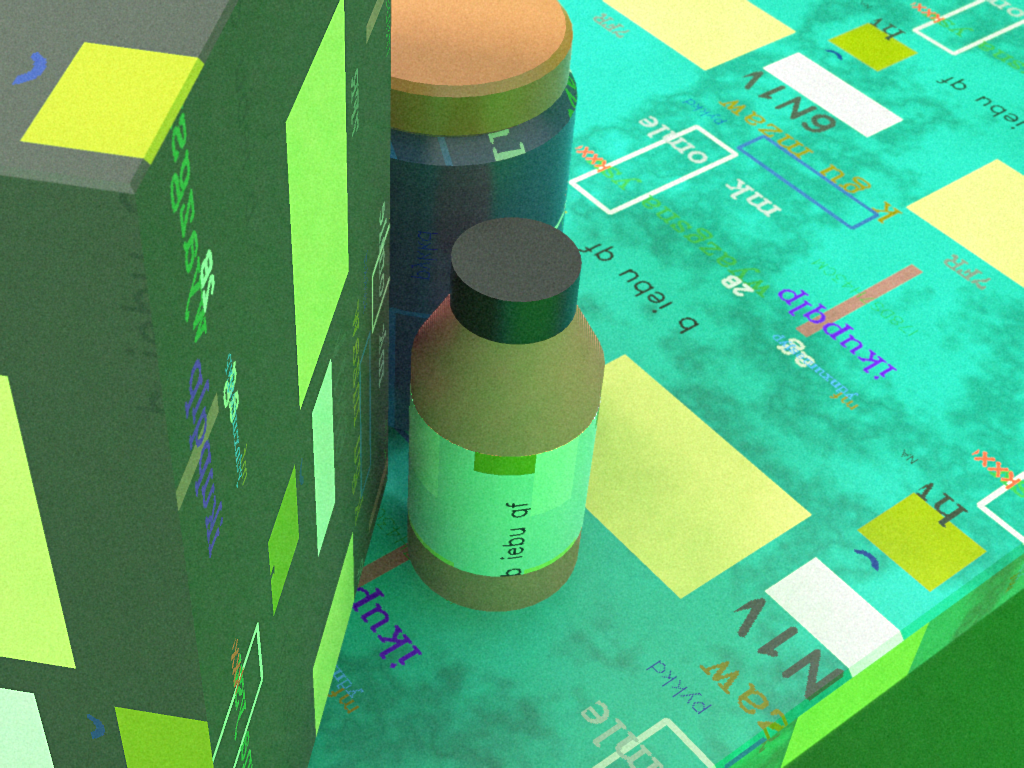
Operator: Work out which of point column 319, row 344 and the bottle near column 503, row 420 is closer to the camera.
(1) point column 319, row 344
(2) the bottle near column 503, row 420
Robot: 1
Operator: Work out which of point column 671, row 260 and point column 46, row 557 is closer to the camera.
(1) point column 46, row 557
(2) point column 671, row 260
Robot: 1
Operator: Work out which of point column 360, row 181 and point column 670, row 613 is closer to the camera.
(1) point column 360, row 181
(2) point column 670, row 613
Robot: 1
